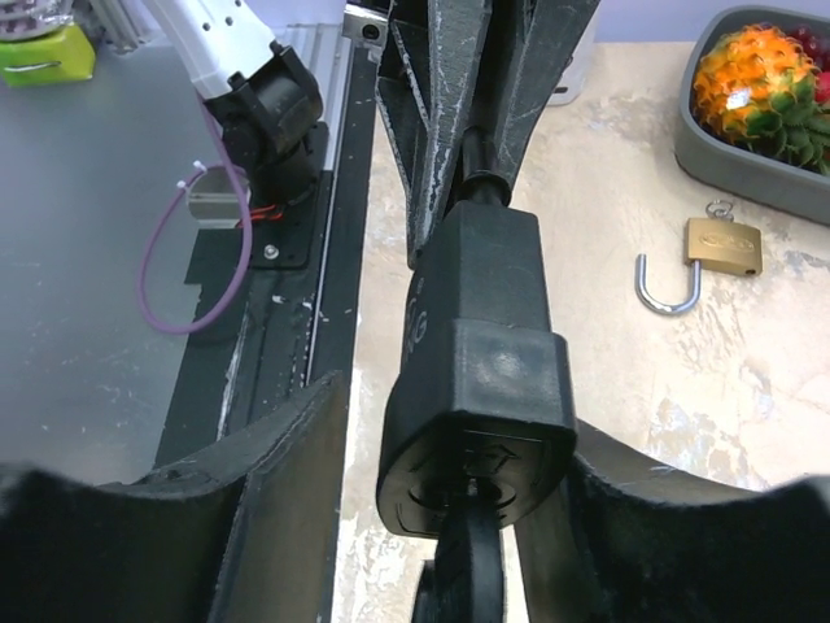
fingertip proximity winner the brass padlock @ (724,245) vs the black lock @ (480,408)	the black lock
